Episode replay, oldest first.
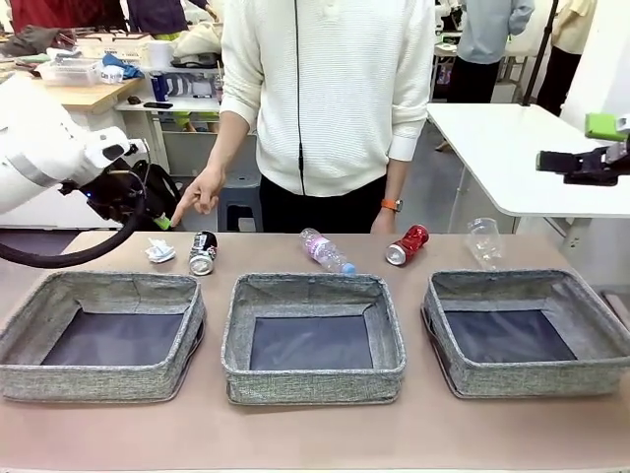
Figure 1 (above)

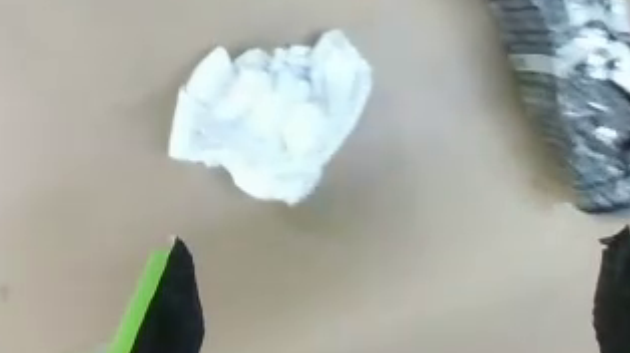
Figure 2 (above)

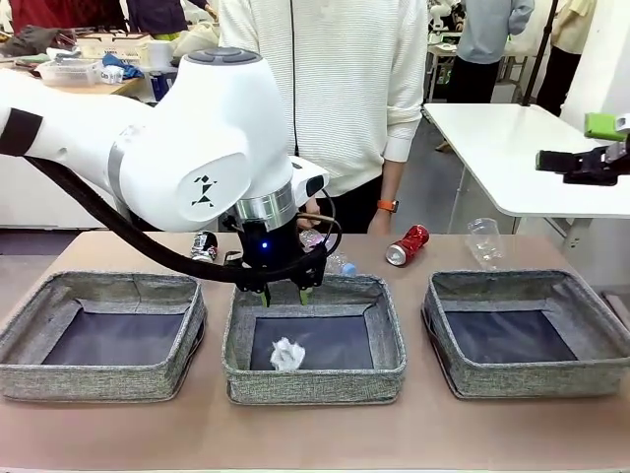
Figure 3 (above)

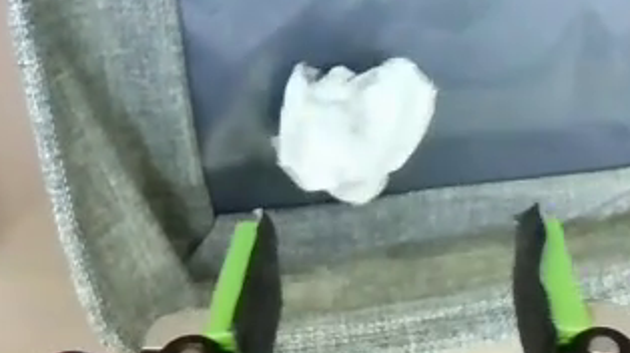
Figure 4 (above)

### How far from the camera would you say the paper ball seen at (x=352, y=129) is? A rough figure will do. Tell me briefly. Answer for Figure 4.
Around 28 cm.

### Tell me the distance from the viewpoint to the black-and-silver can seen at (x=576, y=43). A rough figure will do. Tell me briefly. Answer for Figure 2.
Depth: 22 cm.

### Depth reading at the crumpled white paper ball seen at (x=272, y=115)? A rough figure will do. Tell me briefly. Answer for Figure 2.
22 cm from the camera.

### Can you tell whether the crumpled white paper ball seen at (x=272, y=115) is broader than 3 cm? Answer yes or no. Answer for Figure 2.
Yes.

